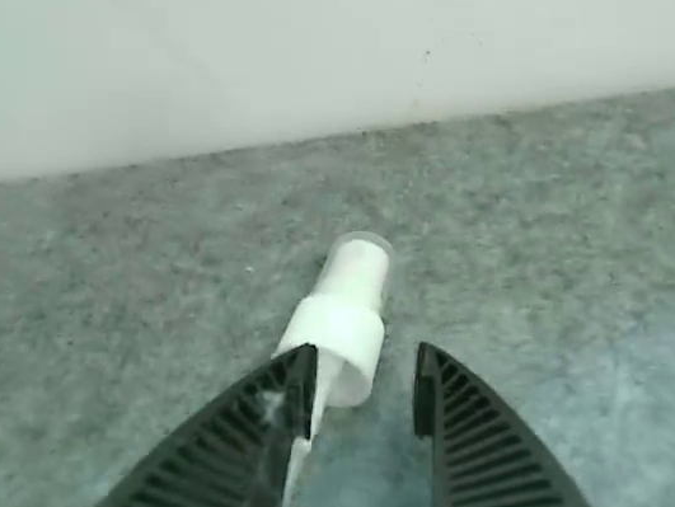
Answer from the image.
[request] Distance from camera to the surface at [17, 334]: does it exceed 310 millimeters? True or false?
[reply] false
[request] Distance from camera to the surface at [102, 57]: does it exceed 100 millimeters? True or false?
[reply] true
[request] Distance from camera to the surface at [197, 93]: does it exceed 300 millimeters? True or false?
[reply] false
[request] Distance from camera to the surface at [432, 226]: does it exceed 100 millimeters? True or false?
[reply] true
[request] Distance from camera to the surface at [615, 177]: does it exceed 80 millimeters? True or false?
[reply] true
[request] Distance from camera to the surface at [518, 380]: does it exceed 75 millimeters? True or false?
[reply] true
